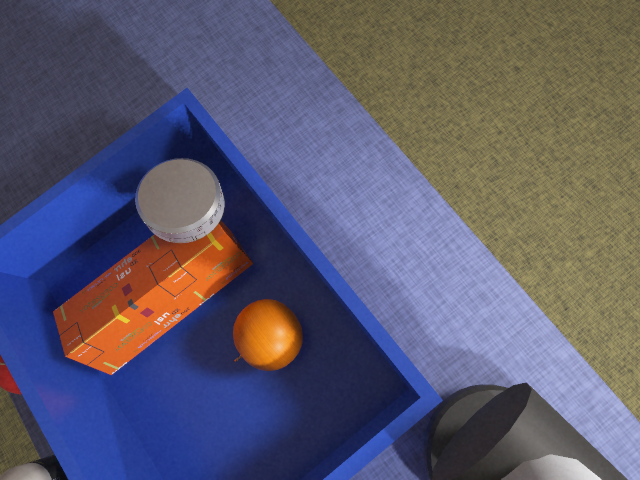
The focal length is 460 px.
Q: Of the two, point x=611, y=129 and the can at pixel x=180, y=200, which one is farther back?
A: Point x=611, y=129.
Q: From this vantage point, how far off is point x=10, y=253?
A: 0.501 m.
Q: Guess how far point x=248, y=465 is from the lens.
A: 0.506 m.
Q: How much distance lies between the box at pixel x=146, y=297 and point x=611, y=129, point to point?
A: 1.353 m.
